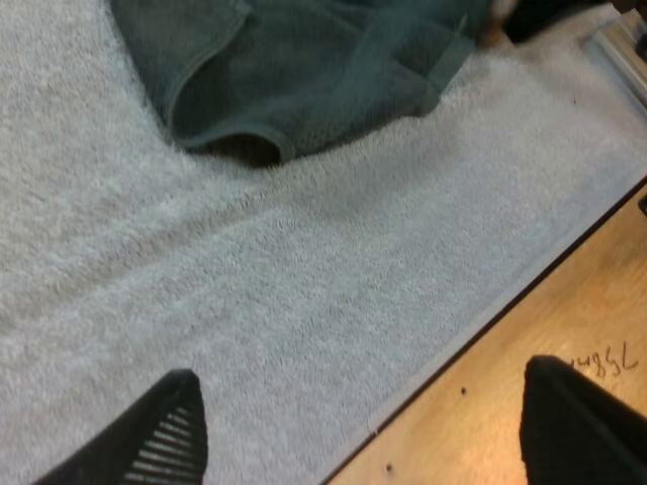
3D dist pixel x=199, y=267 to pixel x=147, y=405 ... 23.7 cm
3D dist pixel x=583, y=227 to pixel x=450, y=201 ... 11.4 cm
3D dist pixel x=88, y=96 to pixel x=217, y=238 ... 10.5 cm
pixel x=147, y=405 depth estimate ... 8.8 cm
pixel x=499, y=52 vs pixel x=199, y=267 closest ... pixel x=199, y=267
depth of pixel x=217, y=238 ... 33.1 cm
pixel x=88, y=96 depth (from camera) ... 33.6 cm
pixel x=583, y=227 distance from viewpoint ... 45.1 cm
